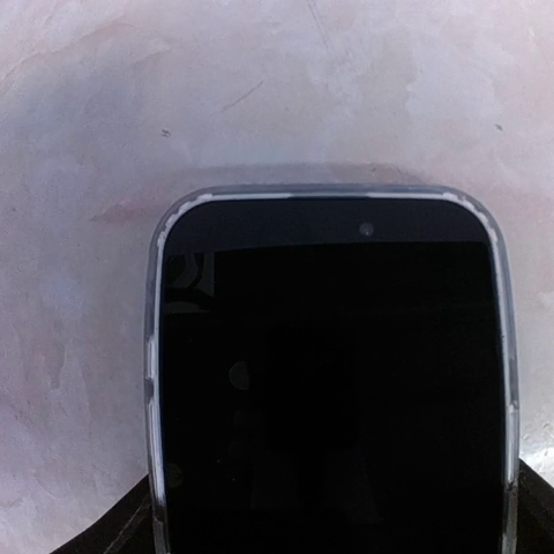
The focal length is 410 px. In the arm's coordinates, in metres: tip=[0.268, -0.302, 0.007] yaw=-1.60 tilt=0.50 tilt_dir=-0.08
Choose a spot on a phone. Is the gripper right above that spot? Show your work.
Phone: at (332, 412)
Going straight down, the gripper lands at: (337, 479)
Offset right in the picture ≈ -0.001 m
Offset up in the picture ≈ 0.022 m
Picture right, in the arm's axes = (cos(yaw), sin(yaw)) = (cos(-1.60), sin(-1.60)) = (-0.029, -1.000)
Picture up, in the arm's axes = (-sin(yaw), cos(yaw)) = (1.000, -0.029)
Move = offset right * picture right + offset up * picture up = -0.001 * (-0.029, -1.000) + 0.022 * (1.000, -0.029) = (0.022, 0.000) m
Target = tip + move = (0.268, -0.302) + (0.022, 0.000) = (0.290, -0.302) m
Length of the move = sqrt(0.022^2 + 0.000^2) = 0.022 m
Lined up (within 0.02 m)? 0.022 >= 0.02, so no
